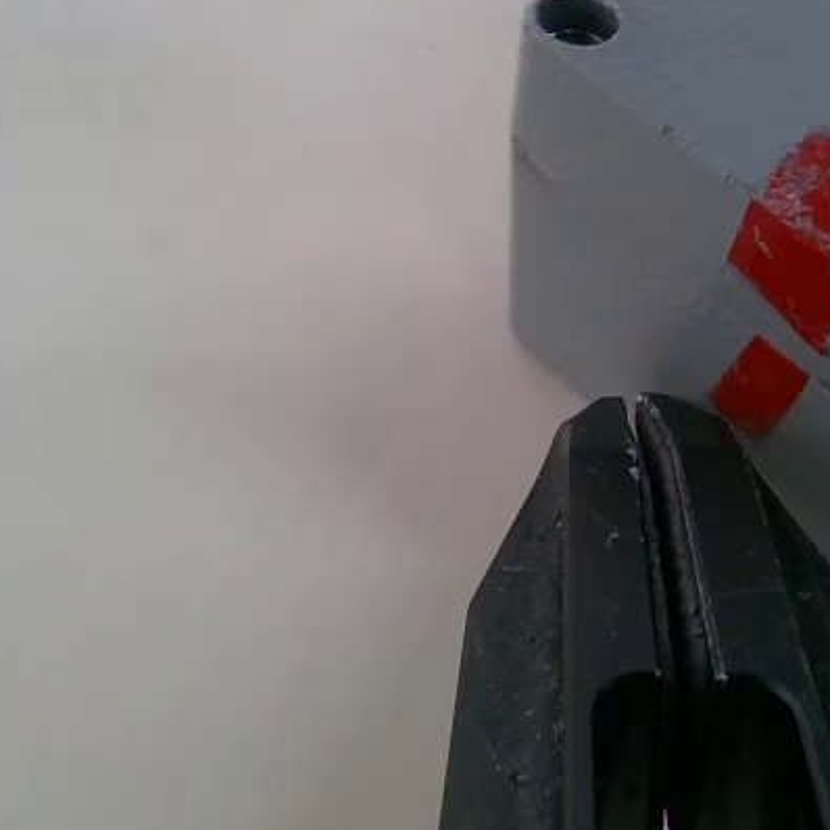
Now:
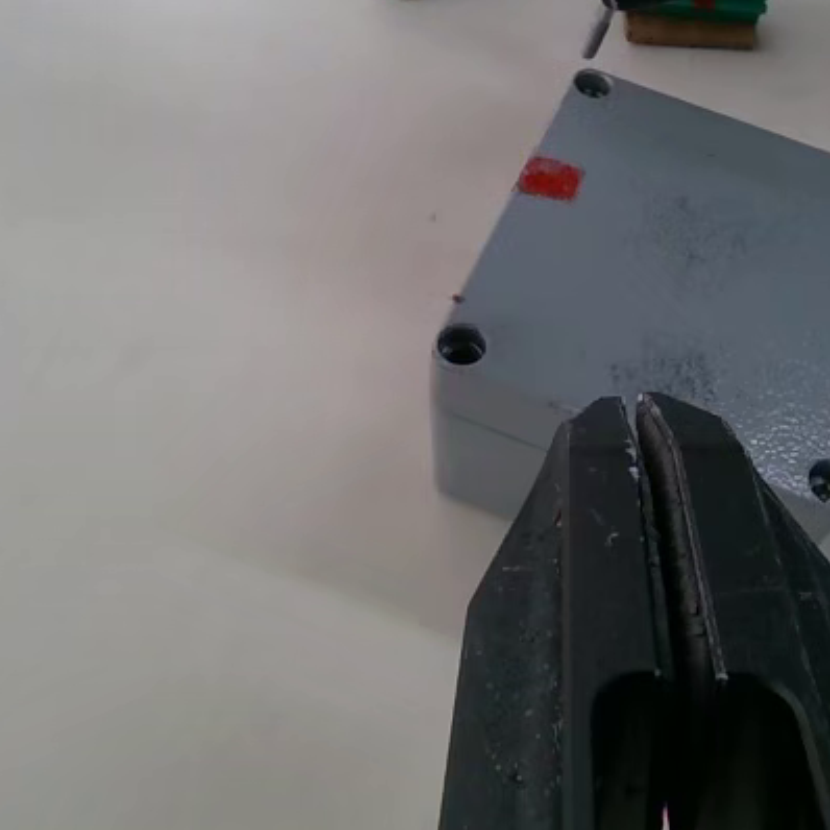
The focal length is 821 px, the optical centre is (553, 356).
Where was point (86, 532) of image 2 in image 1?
[114, 494]
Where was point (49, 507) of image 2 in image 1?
[60, 454]
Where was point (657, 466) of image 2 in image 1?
on the gripper
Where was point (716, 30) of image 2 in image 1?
out of view
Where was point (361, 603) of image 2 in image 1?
hidden
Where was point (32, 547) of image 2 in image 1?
[33, 514]
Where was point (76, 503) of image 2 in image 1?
[100, 449]
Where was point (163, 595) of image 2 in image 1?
[230, 597]
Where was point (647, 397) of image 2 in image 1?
on the gripper
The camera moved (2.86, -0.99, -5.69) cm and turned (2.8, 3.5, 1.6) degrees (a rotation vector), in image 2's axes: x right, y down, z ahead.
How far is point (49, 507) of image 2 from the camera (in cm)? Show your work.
In image 1: (60, 454)
Lens distortion: too large to triangulate
Depth ≈ 15.3 cm
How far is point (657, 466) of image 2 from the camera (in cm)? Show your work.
In image 1: it moves with the camera, so can't triangulate
Depth ≈ 7.6 cm
